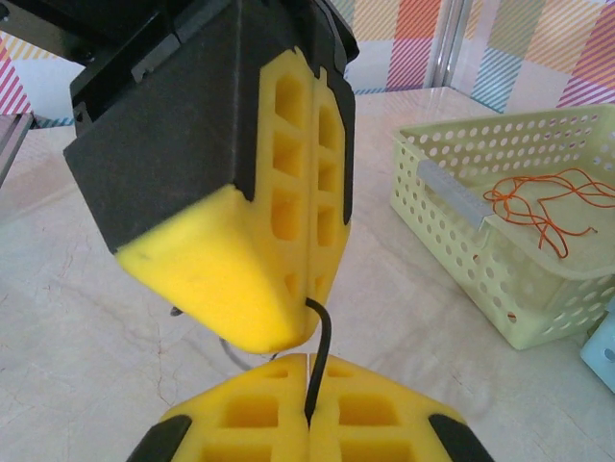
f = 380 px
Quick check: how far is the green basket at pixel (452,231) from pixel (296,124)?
I'd say 248 millimetres.

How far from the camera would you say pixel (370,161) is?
I'd say 475 millimetres.

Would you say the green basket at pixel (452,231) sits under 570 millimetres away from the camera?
Yes.

